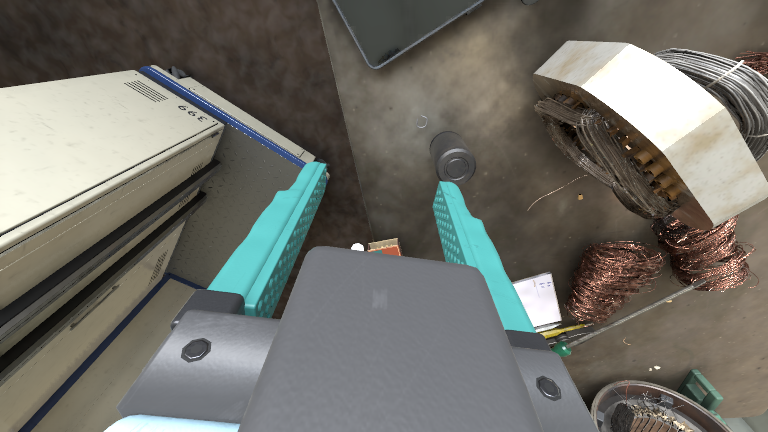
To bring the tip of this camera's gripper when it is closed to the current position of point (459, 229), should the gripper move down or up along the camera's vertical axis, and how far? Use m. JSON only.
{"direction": "down", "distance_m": 0.023}

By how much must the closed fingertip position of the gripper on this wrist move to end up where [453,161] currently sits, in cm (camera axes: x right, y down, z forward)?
(6.1, -3.0, 8.6)

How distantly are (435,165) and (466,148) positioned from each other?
0.030 m

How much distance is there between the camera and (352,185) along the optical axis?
3.810ft

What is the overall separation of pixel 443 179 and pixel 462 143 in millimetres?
37

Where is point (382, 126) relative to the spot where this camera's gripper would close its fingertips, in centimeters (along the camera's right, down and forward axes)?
(0.0, -7.2, 12.7)

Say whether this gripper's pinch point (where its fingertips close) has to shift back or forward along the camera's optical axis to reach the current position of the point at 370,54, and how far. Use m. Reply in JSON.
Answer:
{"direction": "forward", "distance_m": 0.086}

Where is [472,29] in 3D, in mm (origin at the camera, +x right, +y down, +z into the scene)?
(75, -158, 250)

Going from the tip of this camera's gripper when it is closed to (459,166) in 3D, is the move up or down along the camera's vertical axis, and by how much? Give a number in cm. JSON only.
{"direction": "up", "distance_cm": 2.6}

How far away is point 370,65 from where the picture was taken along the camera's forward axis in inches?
10.15

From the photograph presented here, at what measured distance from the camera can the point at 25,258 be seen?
1.344 ft

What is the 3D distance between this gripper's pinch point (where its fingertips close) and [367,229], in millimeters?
1106

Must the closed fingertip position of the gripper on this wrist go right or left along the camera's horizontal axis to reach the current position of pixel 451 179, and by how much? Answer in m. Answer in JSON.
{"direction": "right", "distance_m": 0.061}

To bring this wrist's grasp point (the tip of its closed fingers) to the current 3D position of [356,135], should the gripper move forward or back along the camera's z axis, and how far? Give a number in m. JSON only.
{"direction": "forward", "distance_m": 0.133}

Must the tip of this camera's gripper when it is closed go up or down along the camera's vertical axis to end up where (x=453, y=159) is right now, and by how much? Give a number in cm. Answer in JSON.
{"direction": "up", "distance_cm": 3.1}

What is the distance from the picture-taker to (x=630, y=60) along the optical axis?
0.523 ft

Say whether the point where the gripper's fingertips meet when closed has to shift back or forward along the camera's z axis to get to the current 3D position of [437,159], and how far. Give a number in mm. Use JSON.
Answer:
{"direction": "forward", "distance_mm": 91}

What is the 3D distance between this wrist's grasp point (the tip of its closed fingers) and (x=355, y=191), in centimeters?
101.6

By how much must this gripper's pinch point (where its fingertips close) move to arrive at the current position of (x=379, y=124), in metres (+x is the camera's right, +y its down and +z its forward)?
(-0.003, -0.074, 0.126)

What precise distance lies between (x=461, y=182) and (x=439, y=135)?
58 millimetres
